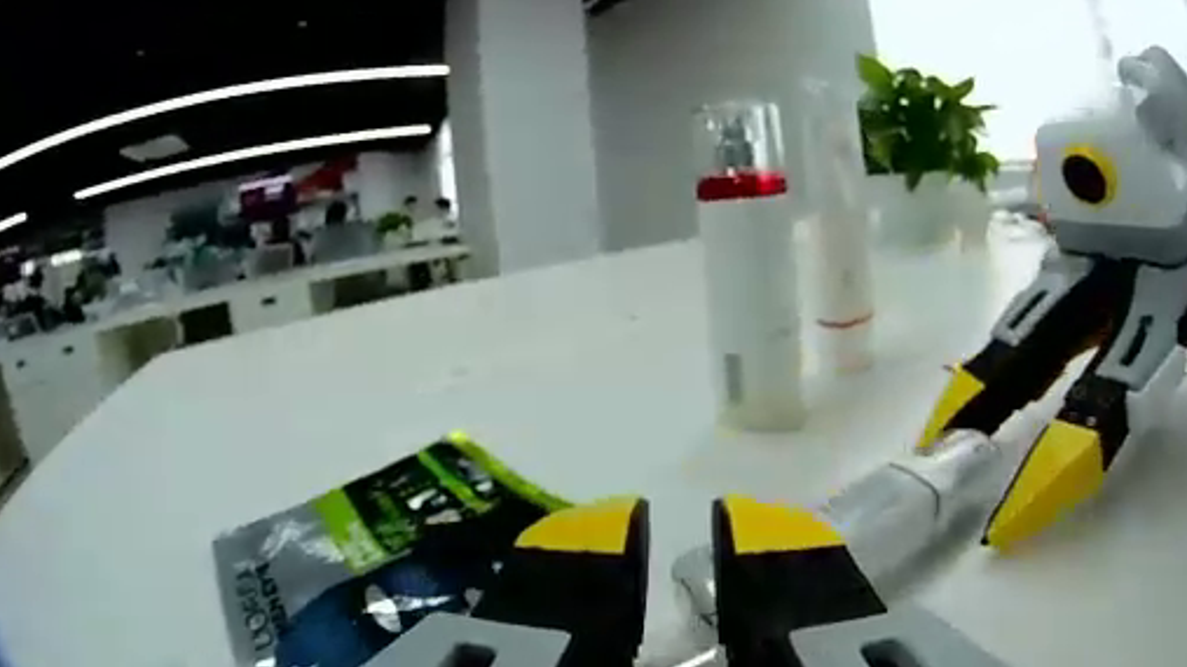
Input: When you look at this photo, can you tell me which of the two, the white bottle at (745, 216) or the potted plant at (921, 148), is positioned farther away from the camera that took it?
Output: The potted plant is deeper.
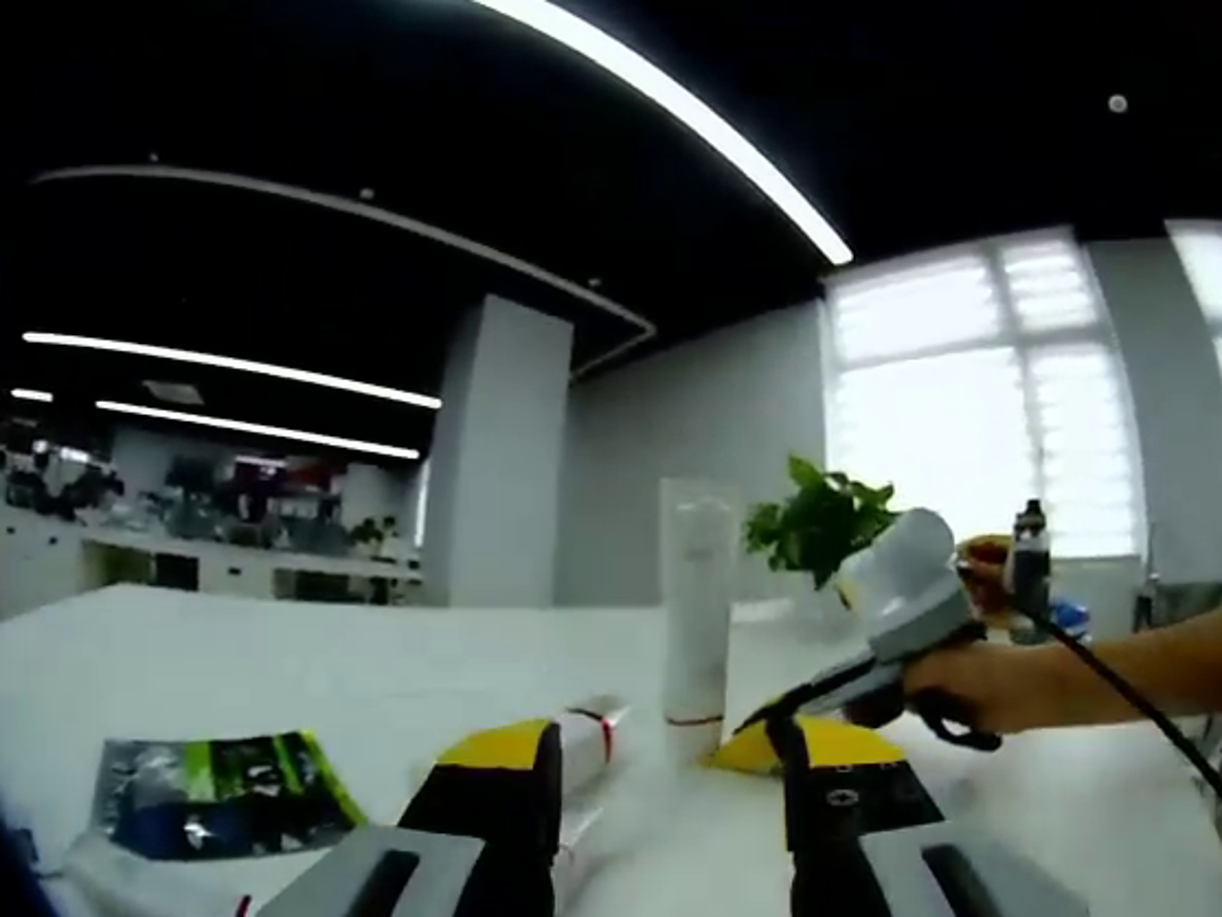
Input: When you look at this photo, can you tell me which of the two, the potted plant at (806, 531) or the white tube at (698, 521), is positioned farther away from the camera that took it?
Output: The potted plant is deeper.
